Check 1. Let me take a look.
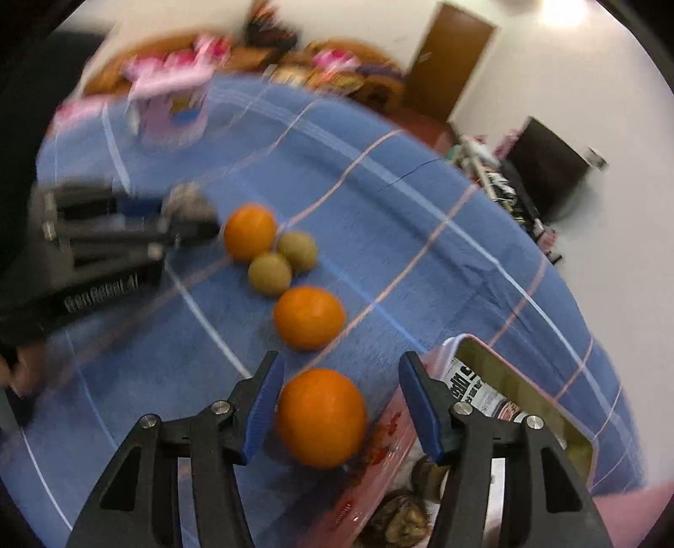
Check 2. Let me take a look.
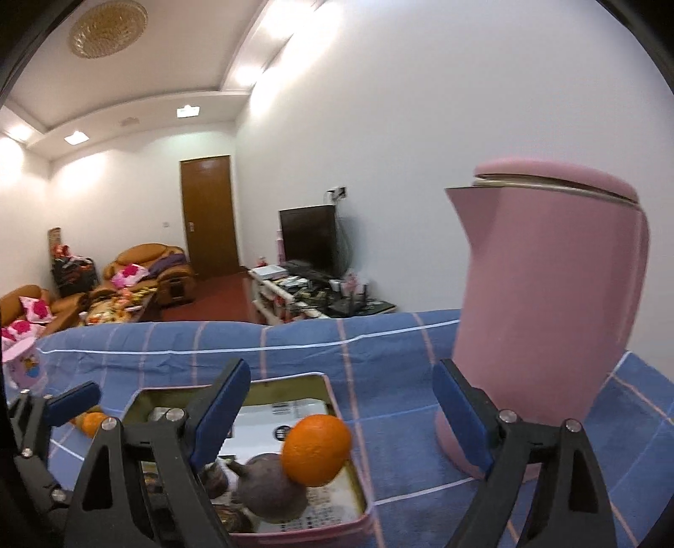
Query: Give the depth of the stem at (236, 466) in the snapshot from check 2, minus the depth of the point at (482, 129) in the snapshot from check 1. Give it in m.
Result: -2.038m
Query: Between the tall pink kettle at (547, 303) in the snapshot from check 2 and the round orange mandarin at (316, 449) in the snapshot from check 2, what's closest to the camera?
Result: the tall pink kettle
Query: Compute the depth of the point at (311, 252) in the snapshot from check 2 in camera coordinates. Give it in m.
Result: 1.735m
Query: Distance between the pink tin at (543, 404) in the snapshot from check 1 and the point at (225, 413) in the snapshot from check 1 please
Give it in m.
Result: 0.197m
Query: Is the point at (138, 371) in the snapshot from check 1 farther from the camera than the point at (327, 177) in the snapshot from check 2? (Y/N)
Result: N
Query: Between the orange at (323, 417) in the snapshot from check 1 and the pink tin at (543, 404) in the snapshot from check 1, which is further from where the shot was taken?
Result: the pink tin
